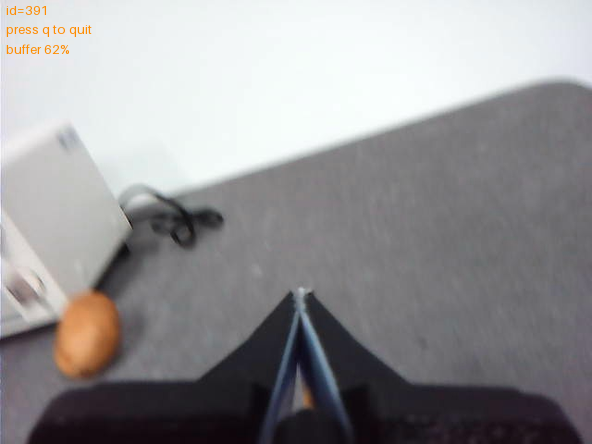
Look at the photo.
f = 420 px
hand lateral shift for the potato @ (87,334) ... 206 millimetres left
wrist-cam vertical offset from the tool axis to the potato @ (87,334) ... 174 millimetres down
